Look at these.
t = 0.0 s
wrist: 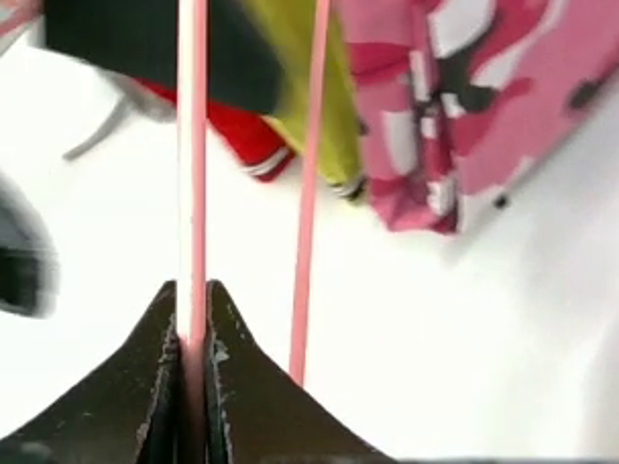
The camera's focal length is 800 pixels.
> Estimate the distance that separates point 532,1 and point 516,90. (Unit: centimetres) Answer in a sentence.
Point 532,1 and point 516,90 sit about 4.7 centimetres from each other.
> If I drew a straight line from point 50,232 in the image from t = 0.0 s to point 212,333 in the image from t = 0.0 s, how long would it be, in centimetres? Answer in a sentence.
distance from point 50,232 in the image from t = 0.0 s to point 212,333 in the image from t = 0.0 s is roughly 58.3 centimetres
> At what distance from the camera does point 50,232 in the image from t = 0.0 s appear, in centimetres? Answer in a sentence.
Point 50,232 in the image from t = 0.0 s has a depth from the camera of 65.8 centimetres.
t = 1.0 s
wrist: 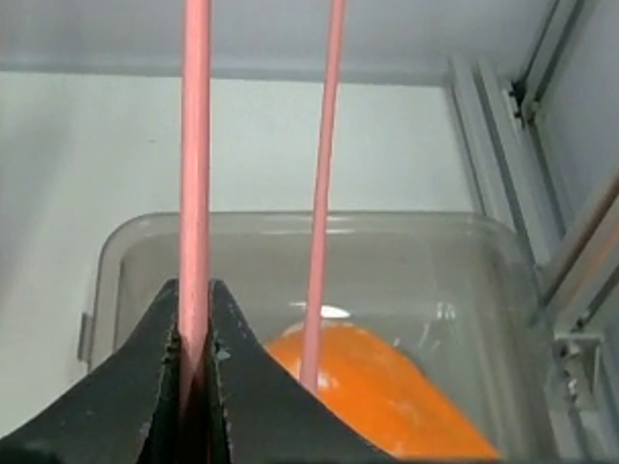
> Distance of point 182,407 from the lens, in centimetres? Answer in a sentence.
Point 182,407 has a depth from the camera of 8.7 centimetres.
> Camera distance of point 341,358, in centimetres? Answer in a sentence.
From the lens, point 341,358 is about 54.8 centimetres away.
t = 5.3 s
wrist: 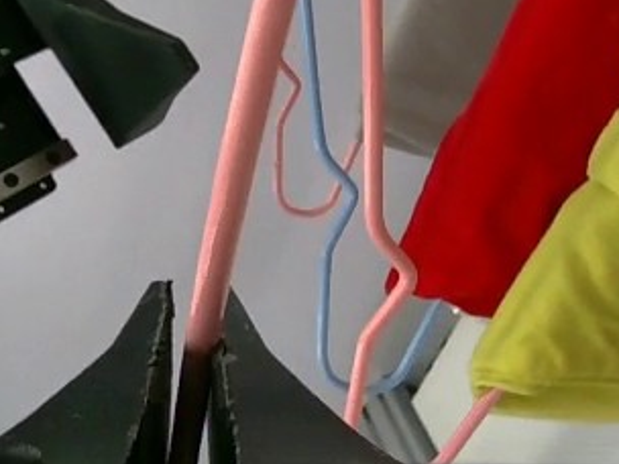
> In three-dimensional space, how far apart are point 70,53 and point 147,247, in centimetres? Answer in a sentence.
Point 147,247 lies at a distance from point 70,53 of about 49.3 centimetres.
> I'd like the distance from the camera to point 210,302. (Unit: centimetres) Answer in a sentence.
The z-distance from the camera to point 210,302 is 11.1 centimetres.
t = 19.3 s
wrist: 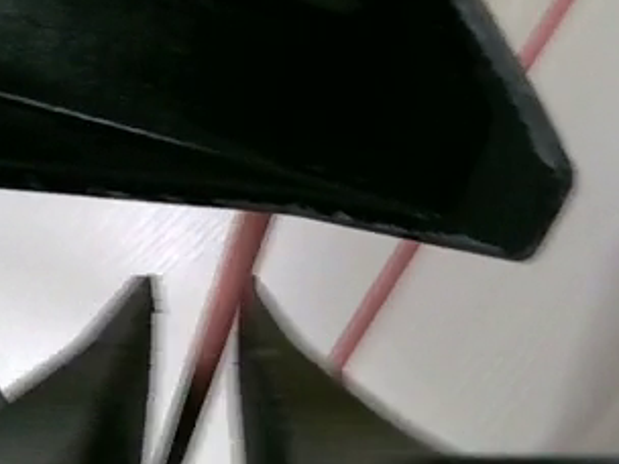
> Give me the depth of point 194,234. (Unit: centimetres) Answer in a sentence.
The distance between the lens and point 194,234 is 44.5 centimetres.
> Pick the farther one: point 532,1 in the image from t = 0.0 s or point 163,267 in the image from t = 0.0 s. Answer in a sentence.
Out of point 532,1 in the image from t = 0.0 s and point 163,267 in the image from t = 0.0 s, the one further from the camera is point 163,267 in the image from t = 0.0 s.
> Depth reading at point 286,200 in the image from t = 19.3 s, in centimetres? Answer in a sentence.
Point 286,200 in the image from t = 19.3 s has a depth from the camera of 8.4 centimetres.
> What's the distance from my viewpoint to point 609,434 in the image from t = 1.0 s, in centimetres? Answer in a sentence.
The z-distance from the camera to point 609,434 in the image from t = 1.0 s is 57.6 centimetres.
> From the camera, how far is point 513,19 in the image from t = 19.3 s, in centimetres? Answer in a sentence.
Along the camera's viewing axis, point 513,19 in the image from t = 19.3 s is 43.5 centimetres out.
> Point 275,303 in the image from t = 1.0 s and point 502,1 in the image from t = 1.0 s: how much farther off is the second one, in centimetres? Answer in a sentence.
The distance from the camera to point 502,1 in the image from t = 1.0 s exceeds that to point 275,303 in the image from t = 1.0 s by 13.2 centimetres.
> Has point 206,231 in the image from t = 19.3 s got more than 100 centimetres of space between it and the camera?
no
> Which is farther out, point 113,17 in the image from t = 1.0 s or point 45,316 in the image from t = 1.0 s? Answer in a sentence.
Looking at point 113,17 in the image from t = 1.0 s and point 45,316 in the image from t = 1.0 s, the one further back is point 113,17 in the image from t = 1.0 s.
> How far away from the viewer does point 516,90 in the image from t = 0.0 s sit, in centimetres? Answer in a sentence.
Point 516,90 in the image from t = 0.0 s appears at a camera distance of 41.4 centimetres.
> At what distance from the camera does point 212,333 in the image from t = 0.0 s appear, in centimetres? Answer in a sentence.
The distance from the camera to point 212,333 in the image from t = 0.0 s comes out to 11.3 centimetres.
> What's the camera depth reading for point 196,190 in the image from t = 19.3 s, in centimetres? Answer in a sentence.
Point 196,190 in the image from t = 19.3 s has a depth from the camera of 8.2 centimetres.
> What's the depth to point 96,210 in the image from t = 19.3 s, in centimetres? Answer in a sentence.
From the lens, point 96,210 in the image from t = 19.3 s is about 46.4 centimetres away.
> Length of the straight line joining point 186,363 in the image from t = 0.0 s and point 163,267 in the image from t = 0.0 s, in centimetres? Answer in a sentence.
A string stretched from point 186,363 in the image from t = 0.0 s to point 163,267 in the image from t = 0.0 s would measure 51.0 centimetres.
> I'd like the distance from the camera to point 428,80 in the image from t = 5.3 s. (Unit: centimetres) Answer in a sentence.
The camera sees point 428,80 in the image from t = 5.3 s at a depth of 39.8 centimetres.
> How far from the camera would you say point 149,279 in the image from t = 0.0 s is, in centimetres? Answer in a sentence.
The distance from the camera to point 149,279 in the image from t = 0.0 s is 60.3 centimetres.
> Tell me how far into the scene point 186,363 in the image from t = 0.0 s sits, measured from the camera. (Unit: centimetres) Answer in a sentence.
The distance from the camera to point 186,363 in the image from t = 0.0 s is 10.4 centimetres.
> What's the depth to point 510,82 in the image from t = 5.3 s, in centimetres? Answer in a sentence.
Point 510,82 in the image from t = 5.3 s lies at roughly 25.9 centimetres from the camera.
